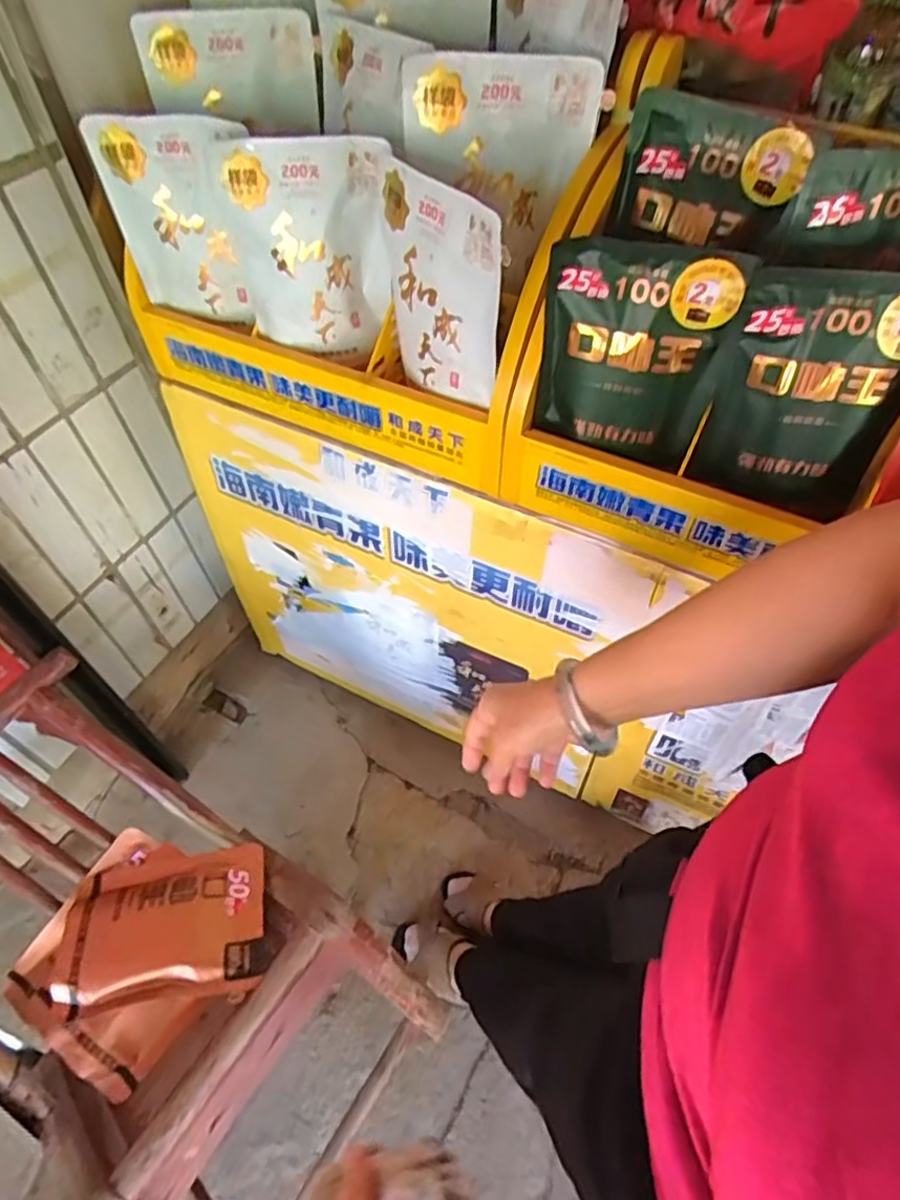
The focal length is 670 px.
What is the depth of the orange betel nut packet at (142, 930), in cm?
78.7
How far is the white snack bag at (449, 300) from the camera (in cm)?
60.6
